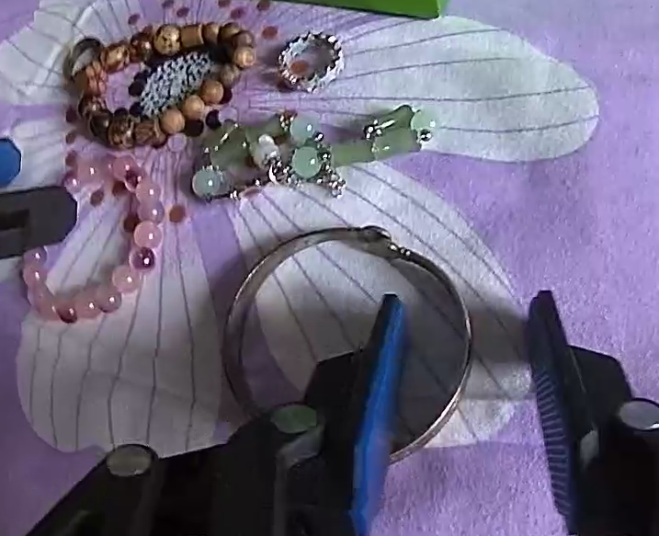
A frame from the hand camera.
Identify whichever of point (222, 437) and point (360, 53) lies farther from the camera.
My answer is point (360, 53).
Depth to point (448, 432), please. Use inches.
It's 4.8 inches away.
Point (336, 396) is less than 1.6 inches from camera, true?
no
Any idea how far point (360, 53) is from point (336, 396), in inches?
I get 4.7 inches.
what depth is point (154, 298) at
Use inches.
The camera is 6.1 inches from point (154, 298).
